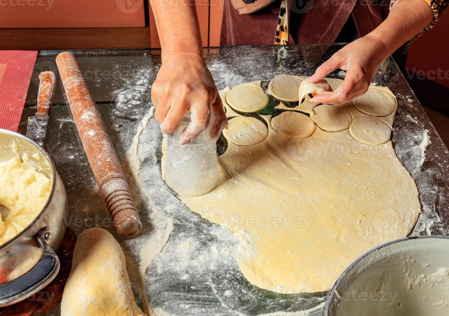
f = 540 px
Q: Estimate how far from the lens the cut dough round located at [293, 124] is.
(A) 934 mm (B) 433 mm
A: A
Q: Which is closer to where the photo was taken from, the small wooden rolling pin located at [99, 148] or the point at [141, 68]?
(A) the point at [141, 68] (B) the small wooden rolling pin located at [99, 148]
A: B
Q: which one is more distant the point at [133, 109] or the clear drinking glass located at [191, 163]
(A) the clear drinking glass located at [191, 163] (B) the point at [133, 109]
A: B
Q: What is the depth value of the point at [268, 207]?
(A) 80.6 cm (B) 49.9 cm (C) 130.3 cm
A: A
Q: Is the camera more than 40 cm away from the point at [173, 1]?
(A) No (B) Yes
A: B
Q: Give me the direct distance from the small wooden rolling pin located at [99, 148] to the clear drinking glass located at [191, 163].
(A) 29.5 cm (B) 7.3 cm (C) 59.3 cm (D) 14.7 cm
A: D
